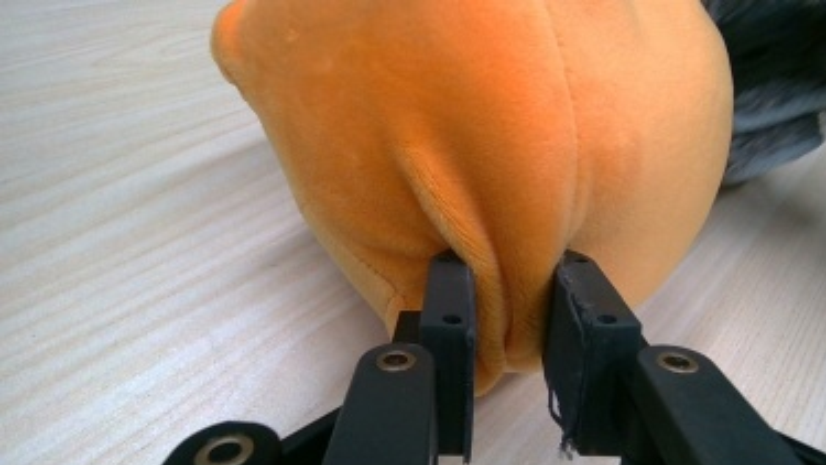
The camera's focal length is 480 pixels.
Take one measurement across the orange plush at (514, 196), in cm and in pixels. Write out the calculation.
True size ≈ 9.9 cm
Endpoints: (296, 196), (712, 196)
Apparent size = 712 - 296 = 416 px
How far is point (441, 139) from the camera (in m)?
0.085
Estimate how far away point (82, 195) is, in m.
0.157
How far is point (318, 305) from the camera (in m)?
0.150
